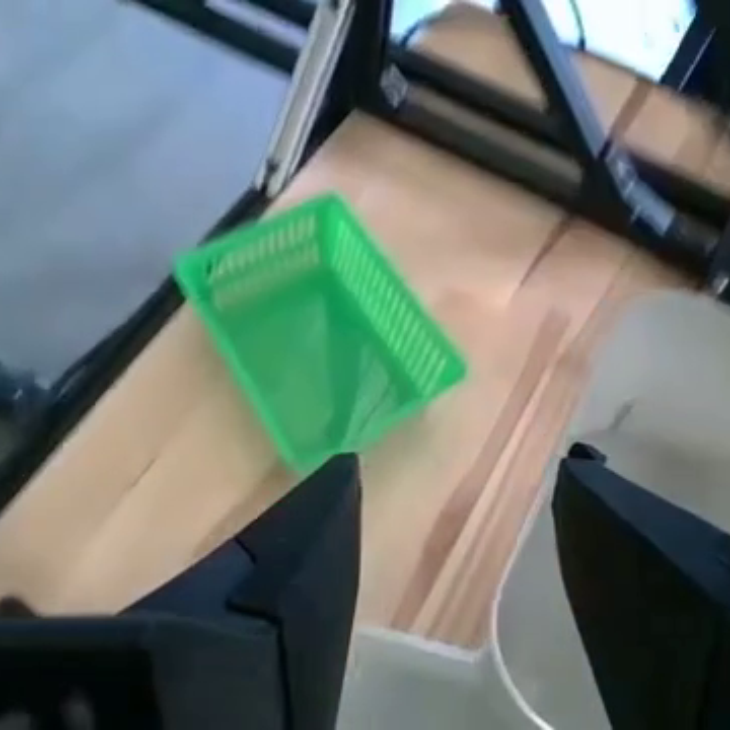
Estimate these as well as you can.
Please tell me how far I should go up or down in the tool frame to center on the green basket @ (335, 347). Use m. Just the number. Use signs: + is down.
0.083
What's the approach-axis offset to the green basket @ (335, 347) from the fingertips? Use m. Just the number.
0.309
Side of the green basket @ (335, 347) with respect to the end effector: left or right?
left
